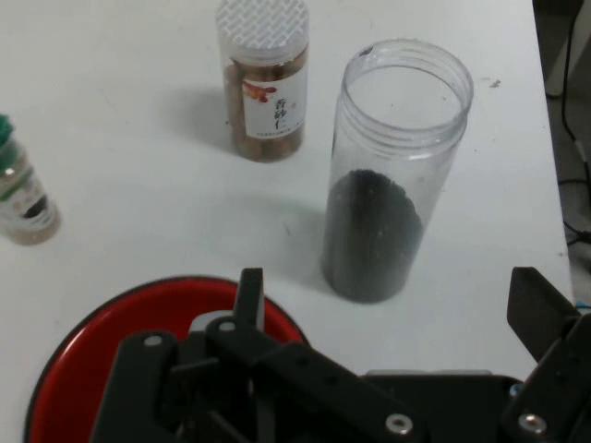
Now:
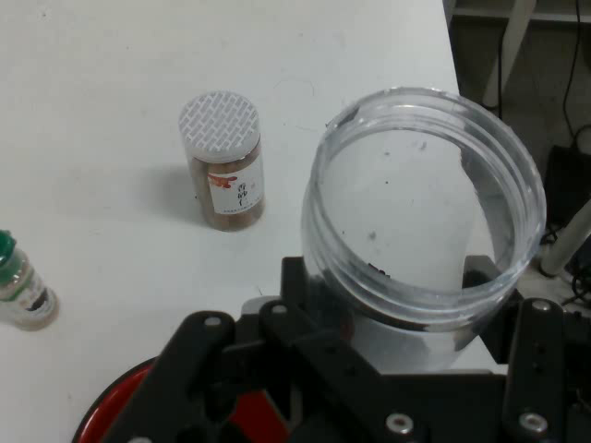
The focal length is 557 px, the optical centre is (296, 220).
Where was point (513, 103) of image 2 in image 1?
[580, 95]
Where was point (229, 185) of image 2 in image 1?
[266, 99]
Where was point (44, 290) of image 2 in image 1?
[43, 197]
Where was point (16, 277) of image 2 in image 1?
[10, 171]
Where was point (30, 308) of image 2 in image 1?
[24, 215]
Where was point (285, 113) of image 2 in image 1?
[337, 43]
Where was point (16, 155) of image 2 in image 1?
[35, 60]
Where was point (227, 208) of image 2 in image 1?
[261, 130]
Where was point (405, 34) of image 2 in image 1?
out of view
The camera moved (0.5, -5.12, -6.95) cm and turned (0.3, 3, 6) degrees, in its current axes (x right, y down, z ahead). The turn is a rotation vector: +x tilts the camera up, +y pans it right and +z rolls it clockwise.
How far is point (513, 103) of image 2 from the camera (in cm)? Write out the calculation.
In image 1: (580, 95)
Lens distortion: small
Without the rotation = (580, 95) rotated by (-0.3, -3, -6) degrees = (530, 74)
Disparity in y = 74 - 103 = -29 px
Pixels from centre = 74 - 220 = -146 px
Depth = (focal length * move down - pixels from centre * move ahead) / disparity = (557 * (-5.12) - (-146) * (-6.95)) / (-29) = (-2851.84 - 1014.7) / (-29) = -3866.54 / (-29) = 133.3 cm
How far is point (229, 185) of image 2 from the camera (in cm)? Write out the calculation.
In image 1: (266, 99)
Lens distortion: small
Without the rotation = (266, 99) rotated by (-0.3, -3, -6) degrees = (224, 107)
Disparity in y = 107 - 185 = -78 px
Pixels from centre = 107 - 220 = -113 px
Depth = (focal length * move down - pixels from centre * move ahead) / disparity = (557 * (-5.12) - (-113) * (-6.95)) / (-78) = (-2851.84 - 785.35) / (-78) = -3637.19 / (-78) = 46.6 cm
